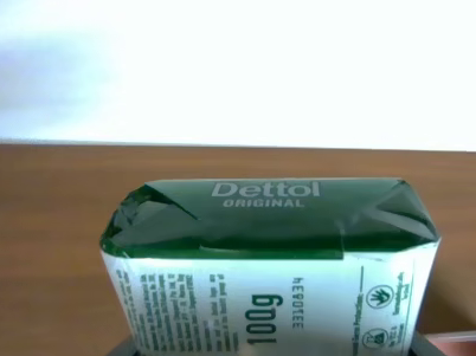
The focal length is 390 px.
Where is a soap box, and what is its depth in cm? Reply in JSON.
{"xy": [270, 269], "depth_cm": 6.2}
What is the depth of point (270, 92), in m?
0.38
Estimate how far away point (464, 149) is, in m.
0.53
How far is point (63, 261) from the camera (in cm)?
38.8
